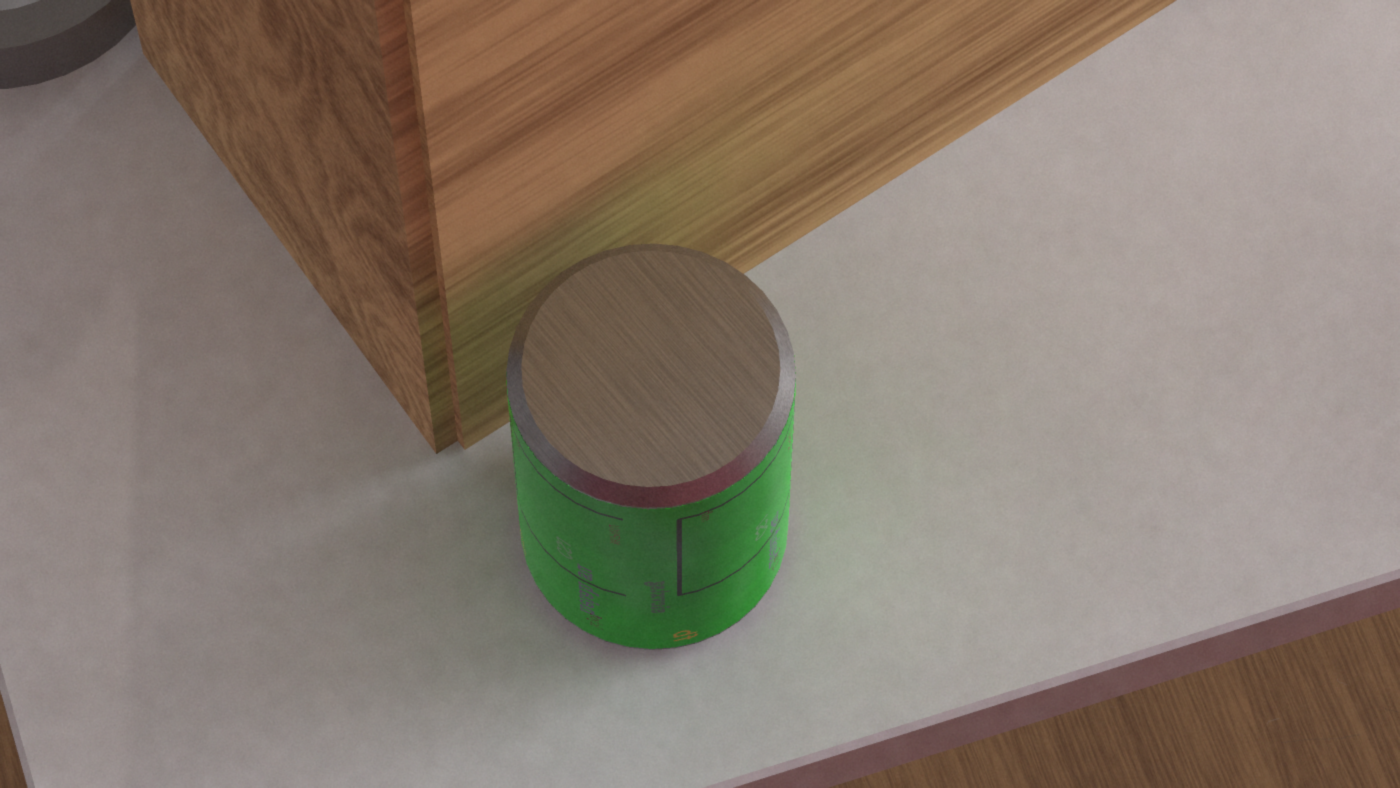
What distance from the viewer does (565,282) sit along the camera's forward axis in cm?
111.6

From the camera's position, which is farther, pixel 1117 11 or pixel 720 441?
pixel 1117 11

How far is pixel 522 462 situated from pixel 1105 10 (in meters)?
0.241

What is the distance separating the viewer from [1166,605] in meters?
1.198

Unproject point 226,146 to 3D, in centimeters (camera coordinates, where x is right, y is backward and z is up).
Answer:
(-13.4, -123.4, 7.0)

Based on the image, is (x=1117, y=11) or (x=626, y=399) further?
(x=1117, y=11)

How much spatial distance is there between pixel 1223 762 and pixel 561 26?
1034mm

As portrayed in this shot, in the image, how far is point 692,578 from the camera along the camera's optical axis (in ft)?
3.751

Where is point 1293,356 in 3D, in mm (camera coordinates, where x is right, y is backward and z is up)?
(168, -1228, 11)

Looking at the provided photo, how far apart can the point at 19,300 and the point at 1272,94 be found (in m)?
0.366

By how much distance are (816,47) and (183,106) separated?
21.5cm

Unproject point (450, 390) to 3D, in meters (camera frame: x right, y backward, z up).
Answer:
(-0.068, -1.185, 0.001)

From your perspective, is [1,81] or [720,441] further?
[1,81]

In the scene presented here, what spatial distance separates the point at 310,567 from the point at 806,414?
145mm

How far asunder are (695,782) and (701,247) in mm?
148

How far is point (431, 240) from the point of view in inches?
43.29

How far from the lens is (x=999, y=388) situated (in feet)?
4.017

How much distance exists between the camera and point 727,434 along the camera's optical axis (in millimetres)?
1099

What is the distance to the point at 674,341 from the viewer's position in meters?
1.109

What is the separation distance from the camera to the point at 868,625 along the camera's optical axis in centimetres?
119.5

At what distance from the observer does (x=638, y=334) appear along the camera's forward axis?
3.641 ft
